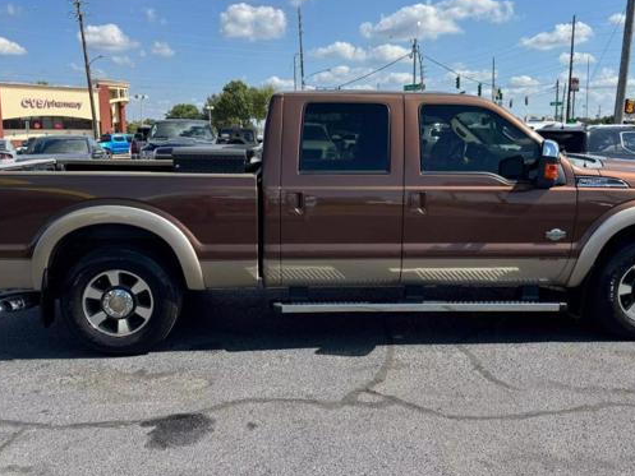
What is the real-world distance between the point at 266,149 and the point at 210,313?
193cm

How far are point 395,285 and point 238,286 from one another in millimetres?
1206

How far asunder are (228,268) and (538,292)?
2.48 meters

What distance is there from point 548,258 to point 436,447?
6.21 feet

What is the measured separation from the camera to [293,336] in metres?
4.55

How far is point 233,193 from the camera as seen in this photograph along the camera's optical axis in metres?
3.91

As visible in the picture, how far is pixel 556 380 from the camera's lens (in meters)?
3.70

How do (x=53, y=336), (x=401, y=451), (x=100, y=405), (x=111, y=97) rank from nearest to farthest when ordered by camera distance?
(x=401, y=451) → (x=100, y=405) → (x=53, y=336) → (x=111, y=97)

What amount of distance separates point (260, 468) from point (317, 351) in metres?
1.48

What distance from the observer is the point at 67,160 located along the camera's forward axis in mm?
4957

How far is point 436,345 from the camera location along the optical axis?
14.3 feet

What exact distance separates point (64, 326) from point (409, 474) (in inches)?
135

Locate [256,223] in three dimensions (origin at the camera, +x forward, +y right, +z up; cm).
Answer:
(396, -45, 11)

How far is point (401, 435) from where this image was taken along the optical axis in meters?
3.07

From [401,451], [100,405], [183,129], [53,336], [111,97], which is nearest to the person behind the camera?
[401,451]

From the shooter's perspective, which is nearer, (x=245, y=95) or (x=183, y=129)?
(x=183, y=129)

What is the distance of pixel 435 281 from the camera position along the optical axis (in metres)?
4.12

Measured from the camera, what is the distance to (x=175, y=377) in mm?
3854

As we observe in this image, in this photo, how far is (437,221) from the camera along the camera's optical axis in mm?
3983

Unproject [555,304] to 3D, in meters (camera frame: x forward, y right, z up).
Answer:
(4.09, 1.82, -0.51)

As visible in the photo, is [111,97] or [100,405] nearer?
[100,405]

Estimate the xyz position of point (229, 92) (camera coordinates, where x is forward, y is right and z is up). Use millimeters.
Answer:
(78131, -12846, 21289)
